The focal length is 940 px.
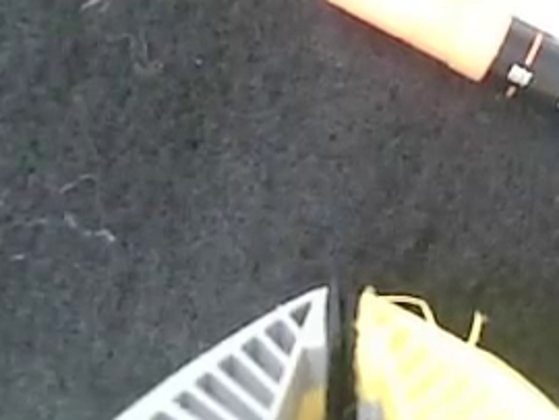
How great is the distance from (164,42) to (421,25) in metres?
0.039

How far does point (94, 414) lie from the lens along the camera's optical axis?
13.5cm

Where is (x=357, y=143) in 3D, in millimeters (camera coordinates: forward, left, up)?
(141, -12, 10)

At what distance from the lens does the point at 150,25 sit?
14.4cm

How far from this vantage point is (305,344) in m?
0.117

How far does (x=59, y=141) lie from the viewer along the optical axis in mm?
145

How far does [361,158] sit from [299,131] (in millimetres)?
10

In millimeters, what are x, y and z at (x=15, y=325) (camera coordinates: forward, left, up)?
(143, 37, -16)

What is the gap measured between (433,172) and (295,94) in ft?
0.079

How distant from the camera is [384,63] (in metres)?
0.141

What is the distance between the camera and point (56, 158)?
14.4 centimetres

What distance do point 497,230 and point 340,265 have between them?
2.4 centimetres

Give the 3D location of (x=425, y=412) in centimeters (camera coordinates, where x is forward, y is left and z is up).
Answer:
(10.5, -1.6, -2.2)

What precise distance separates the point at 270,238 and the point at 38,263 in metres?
0.034

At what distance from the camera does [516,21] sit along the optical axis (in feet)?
0.427

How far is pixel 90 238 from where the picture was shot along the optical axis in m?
0.143

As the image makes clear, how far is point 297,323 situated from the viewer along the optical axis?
12.3cm
